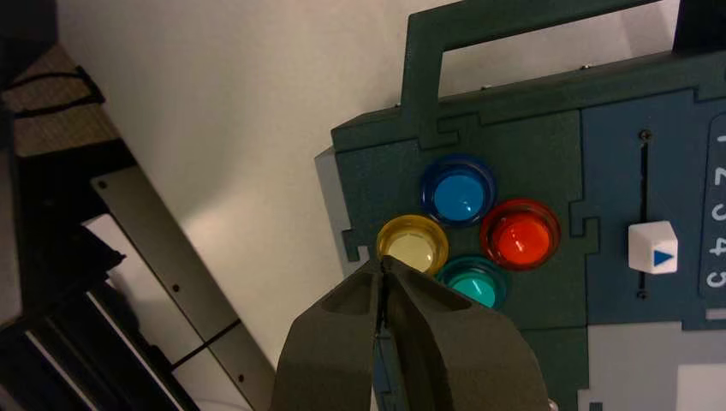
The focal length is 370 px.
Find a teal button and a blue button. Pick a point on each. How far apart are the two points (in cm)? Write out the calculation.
Teal button: pixel (473, 281), depth ≈ 16.0 cm
Blue button: pixel (457, 191), depth ≈ 14.8 cm
Gap across the image ≈ 4.0 cm
Depth gap = 16.0 − 14.8 = 1.2 cm
Straight-line distance = √(gap across the image² + depth gap²) = √(4.0² + 1.2²) = 4.2 cm
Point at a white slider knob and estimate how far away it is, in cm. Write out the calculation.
Pixel: (653, 247)
Edges: (652, 222), (652, 274)
Span in pixels = 274 − 222 = 52 px
Real span ≈ 2.0 cm
Distance from the camera = focal length × real span / span in pixels = 370 × 2.0 / 52 = 14.2 cm
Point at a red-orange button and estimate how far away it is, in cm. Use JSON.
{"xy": [520, 235], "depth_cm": 14.8}
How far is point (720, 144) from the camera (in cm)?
13.2
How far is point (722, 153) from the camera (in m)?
0.133
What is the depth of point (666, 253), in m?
0.135
